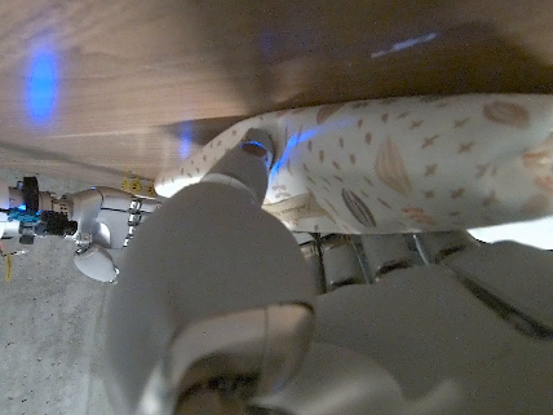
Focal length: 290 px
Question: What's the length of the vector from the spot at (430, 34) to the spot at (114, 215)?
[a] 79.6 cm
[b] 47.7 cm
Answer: b

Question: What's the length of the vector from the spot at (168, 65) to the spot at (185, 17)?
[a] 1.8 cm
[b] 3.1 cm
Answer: b

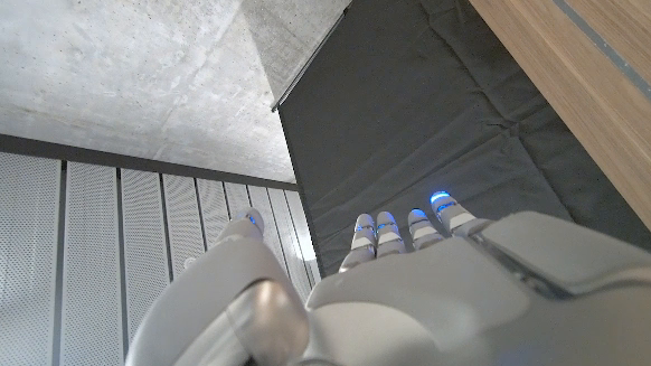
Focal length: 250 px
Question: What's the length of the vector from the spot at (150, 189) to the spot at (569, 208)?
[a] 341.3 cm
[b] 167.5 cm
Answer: b

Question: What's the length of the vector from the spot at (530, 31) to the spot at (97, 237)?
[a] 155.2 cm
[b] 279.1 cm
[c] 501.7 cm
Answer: a

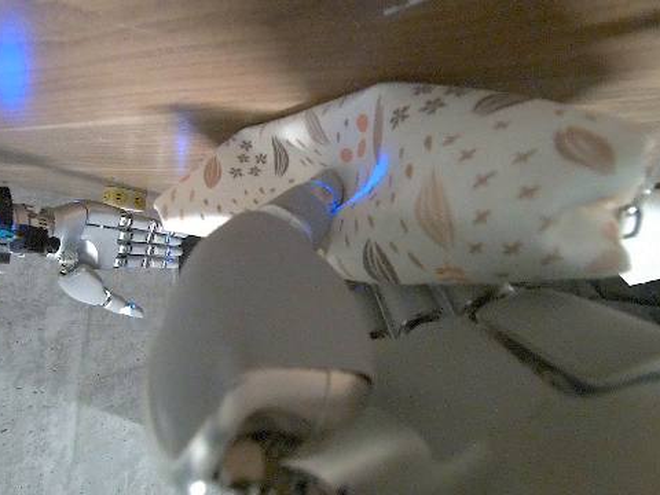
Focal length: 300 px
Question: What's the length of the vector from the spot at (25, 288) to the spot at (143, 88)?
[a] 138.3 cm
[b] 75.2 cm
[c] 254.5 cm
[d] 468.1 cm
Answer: b

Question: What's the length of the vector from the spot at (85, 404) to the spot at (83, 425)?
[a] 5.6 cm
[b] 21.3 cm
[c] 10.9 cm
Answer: a

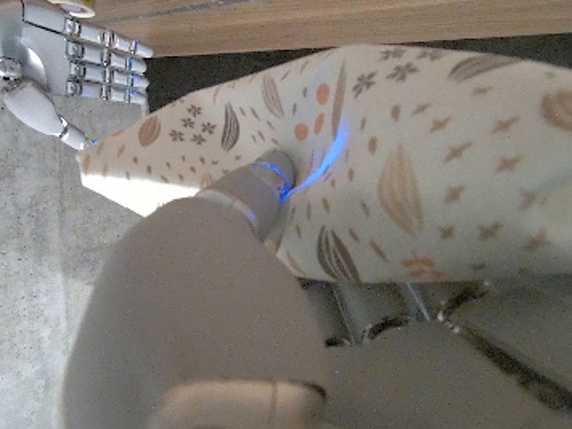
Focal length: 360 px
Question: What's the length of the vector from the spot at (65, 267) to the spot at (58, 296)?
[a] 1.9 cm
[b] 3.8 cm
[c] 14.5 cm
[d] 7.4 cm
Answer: d

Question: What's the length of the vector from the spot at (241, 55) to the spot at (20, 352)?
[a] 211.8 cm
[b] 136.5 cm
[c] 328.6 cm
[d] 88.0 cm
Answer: d

